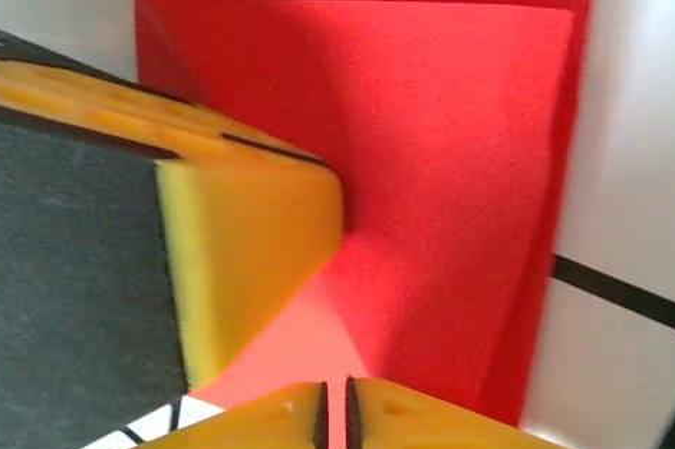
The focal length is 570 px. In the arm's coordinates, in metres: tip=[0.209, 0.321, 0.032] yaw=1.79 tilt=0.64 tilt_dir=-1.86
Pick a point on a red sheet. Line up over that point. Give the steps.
Red sheet: pixel (381, 7)
Where the gripper would land: (394, 360)
Error right in the image ≈ -0.002 m
Error up in the image ≈ 0.066 m
Image right, in the arm's axes = (cos(yaw), sin(yaw)) = (cos(1.79), sin(1.79)) = (-0.217, 0.976)
Image up, in the arm's axes = (-sin(yaw), cos(yaw)) = (-0.976, -0.217)
Move = error right × image right + error up × image up = -0.002 × (-0.217, 0.976) + 0.066 × (-0.976, -0.217) = (-0.064, -0.016) m
New position = tip + move = (0.209, 0.321) + (-0.064, -0.016) = (0.145, 0.305) m
Length of the move = √((-0.064)² + (-0.016)²) = 0.066 m
Already lined up (within 0.02 m)? 0.066 ≥ 0.02, so no
